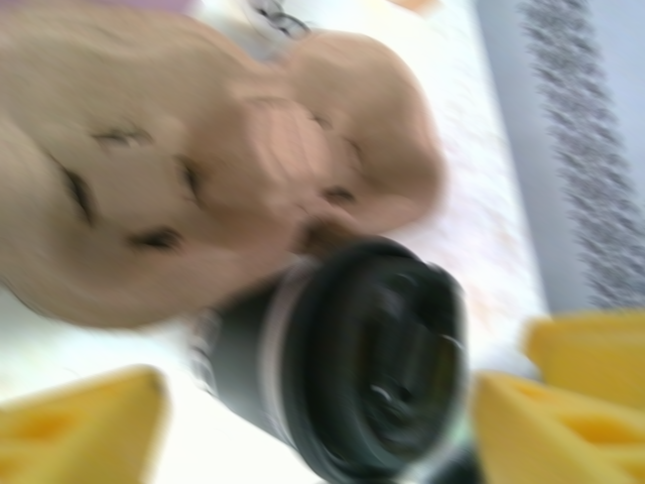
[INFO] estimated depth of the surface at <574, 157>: 53.2 centimeters.
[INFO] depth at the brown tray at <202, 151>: 17.3 centimeters.
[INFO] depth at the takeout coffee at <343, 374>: 11.8 centimeters.
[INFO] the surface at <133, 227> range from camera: 16.1 centimeters.
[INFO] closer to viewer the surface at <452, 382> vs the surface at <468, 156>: The surface at <452, 382>.
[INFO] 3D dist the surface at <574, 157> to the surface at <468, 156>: 19.1 centimeters.
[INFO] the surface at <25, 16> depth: 11.3 centimeters.
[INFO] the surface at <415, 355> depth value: 13.8 centimeters.
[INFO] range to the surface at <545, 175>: 56.2 centimeters.
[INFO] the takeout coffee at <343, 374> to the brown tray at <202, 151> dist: 11.2 centimeters.
